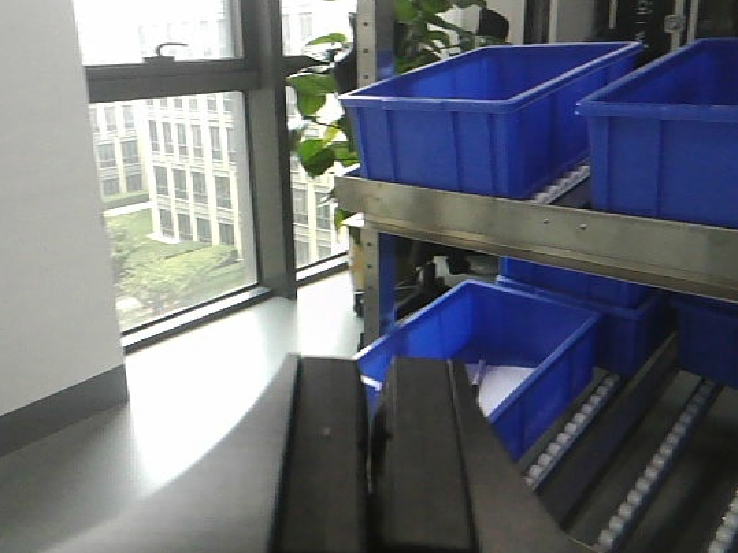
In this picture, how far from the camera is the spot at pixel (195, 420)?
194.5 cm.
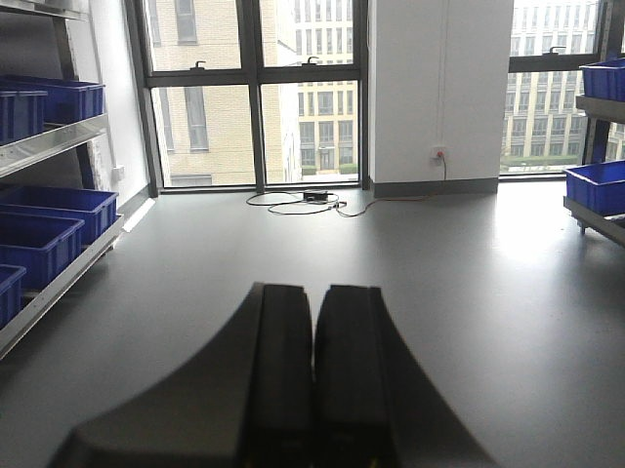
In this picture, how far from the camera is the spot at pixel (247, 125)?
361.7 cm.
